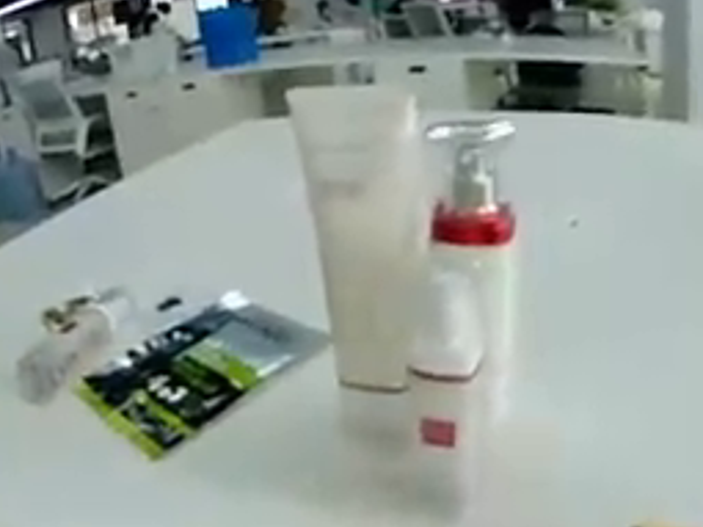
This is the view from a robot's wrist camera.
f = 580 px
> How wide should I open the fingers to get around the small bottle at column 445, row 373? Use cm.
3.0 centimeters
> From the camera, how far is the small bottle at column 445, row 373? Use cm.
21.8 centimeters
